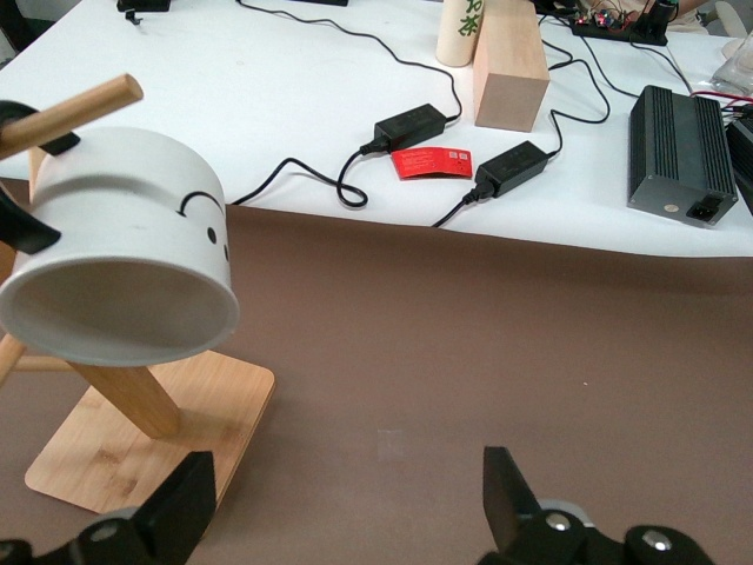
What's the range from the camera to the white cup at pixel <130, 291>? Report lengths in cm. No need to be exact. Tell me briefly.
Roughly 24 centimeters.
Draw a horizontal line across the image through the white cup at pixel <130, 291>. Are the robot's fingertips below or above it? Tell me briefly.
In the image, the robot's fingertips are below the white cup at pixel <130, 291>.
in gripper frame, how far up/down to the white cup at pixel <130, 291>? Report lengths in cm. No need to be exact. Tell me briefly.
Go 5 centimeters up.
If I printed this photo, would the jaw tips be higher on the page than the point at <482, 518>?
Yes.
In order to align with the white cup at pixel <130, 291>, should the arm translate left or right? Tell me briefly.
I'd say left.
